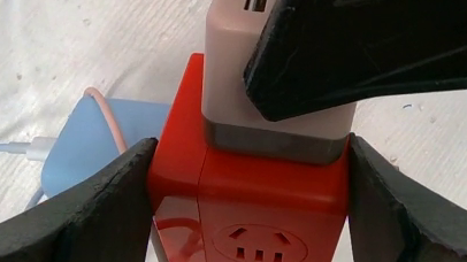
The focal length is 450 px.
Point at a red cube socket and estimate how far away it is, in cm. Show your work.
Location: (245, 215)
Endpoints: (156, 148), (346, 213)
Size in pixels = sqrt((346 - 156)^2 + (213 - 148)^2) = 201 px
Physical size: about 5.7 cm
Depth = focal length * physical size / size in pixels = 450 * 5.7 / 201 = 12.8 cm
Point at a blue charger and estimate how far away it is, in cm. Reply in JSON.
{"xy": [84, 147], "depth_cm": 15.8}
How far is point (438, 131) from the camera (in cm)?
25.7
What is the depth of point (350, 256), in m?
0.251
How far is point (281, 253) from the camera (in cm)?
14.2
